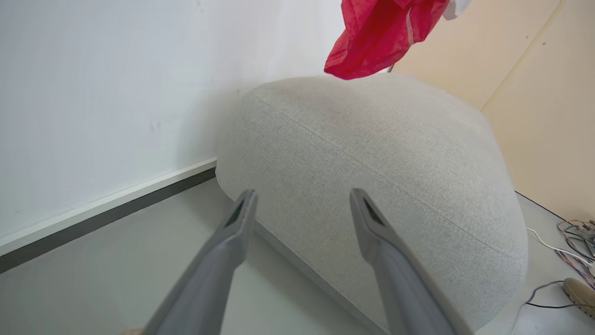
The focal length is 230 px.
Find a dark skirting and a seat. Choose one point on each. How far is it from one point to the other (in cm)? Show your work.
Dark skirting: pixel (93, 218), depth ≈ 43.1 cm
Seat: pixel (372, 139), depth ≈ 35.5 cm
Gap in the image plane ≈ 53.7 cm
Depth gap = 43.1 - 35.5 = 7.6 cm
Total distance = √(gap in the image plane² + depth gap²) = √(53.7² + 7.6²) = 54.2 cm
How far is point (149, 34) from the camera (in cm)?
34.2
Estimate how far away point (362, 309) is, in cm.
38.2
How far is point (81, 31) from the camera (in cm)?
27.7
